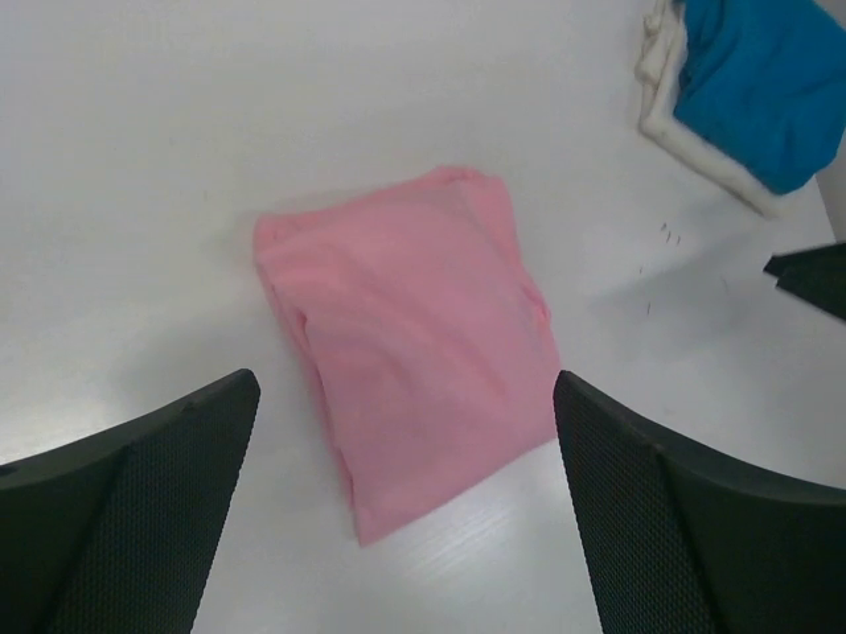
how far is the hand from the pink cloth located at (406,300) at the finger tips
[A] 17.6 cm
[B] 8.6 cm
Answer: [A]
